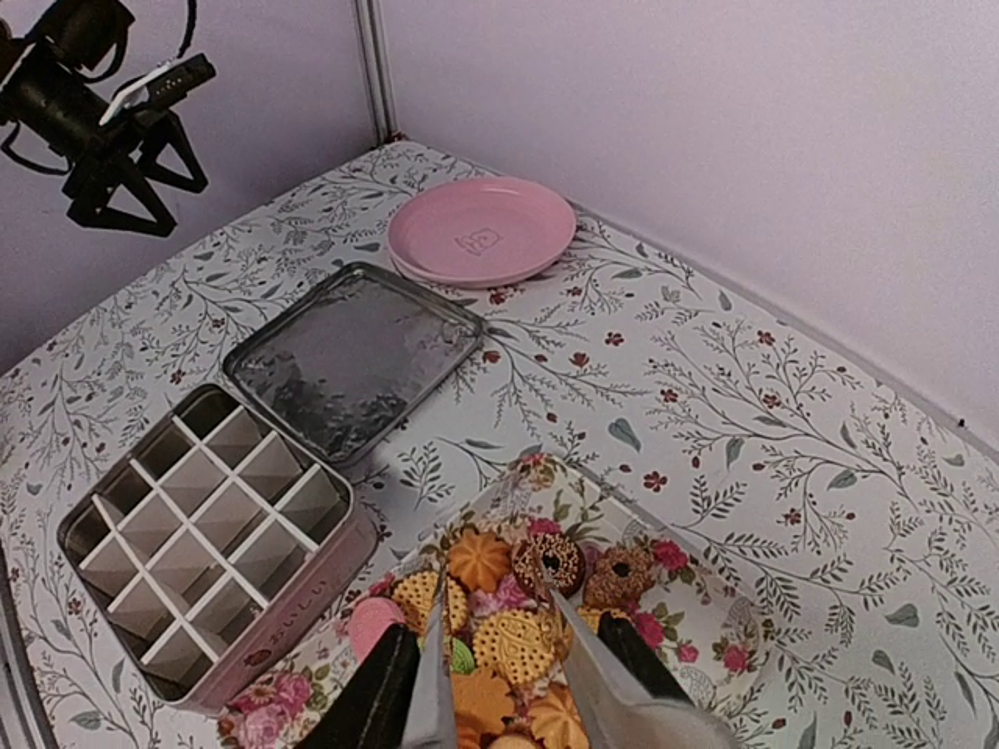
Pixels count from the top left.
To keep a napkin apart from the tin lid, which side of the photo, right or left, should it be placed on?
Right.
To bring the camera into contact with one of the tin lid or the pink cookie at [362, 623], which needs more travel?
The tin lid.
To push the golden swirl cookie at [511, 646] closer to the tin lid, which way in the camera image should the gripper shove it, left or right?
Left.
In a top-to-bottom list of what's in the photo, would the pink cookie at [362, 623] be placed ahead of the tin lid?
No.
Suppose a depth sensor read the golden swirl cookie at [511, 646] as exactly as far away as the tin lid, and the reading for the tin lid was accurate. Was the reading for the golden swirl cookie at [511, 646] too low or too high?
Too high.
